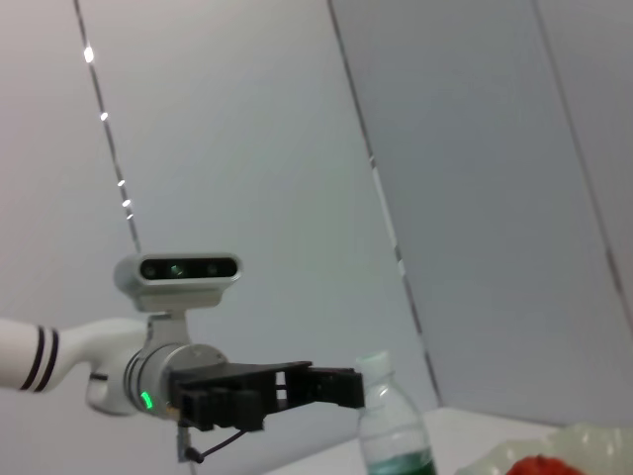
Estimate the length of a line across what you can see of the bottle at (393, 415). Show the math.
True size ≈ 5.2 cm
Opposite edges: (359, 422), (418, 411)
Size in pixels = sqrt((418 - 359)^2 + (422 - 411)^2) = 60 px
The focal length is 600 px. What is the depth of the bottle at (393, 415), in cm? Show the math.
Distance from the camera = focal length * true size / size in pixels = 600 * 5.2 / 60 = 52.0 cm
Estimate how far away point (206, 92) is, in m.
0.949
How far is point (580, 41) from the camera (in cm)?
62.5
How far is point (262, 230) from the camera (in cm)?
94.1
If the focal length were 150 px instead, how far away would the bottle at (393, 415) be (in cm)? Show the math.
Distance from the camera = focal length * true size / size in pixels = 150 * 5.2 / 60 = 13.0 cm
